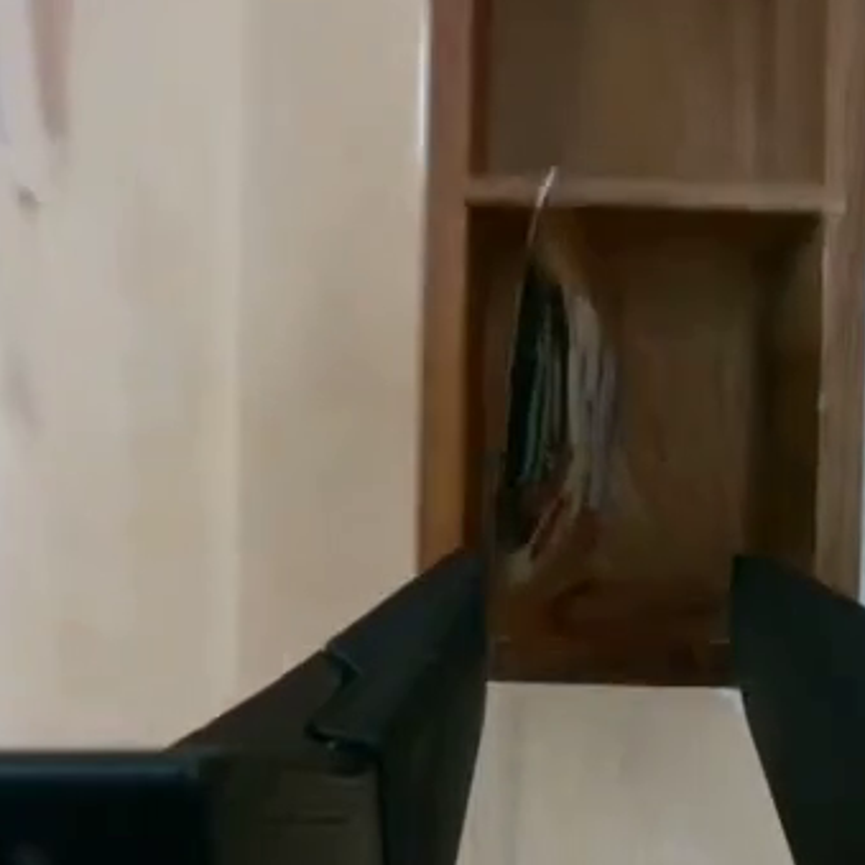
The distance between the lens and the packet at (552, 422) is 6.4 inches.
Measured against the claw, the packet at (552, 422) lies left.
